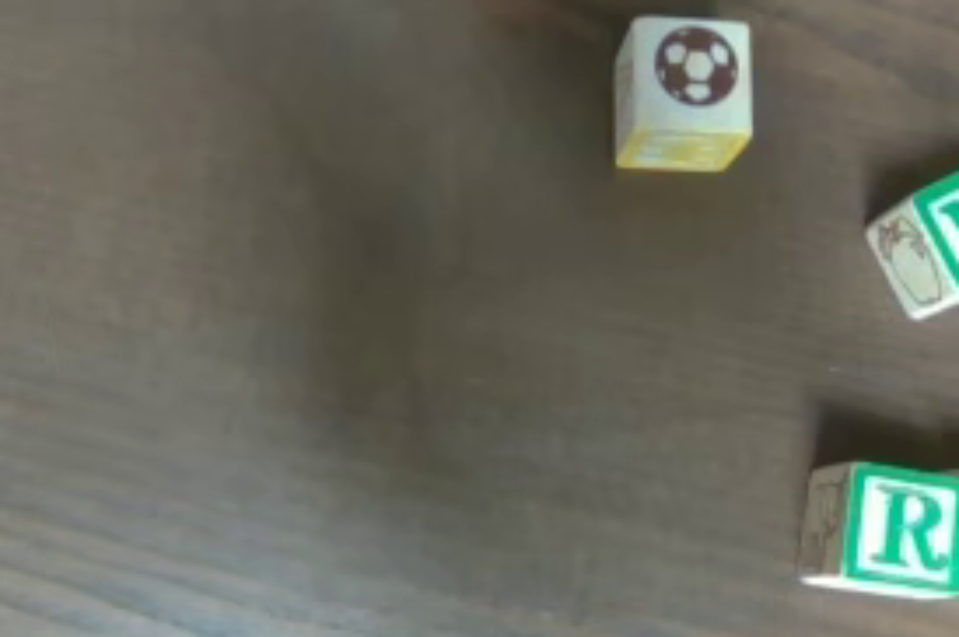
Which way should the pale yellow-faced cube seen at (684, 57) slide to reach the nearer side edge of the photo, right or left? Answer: right
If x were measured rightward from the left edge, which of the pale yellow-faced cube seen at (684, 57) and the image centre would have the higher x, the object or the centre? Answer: the object
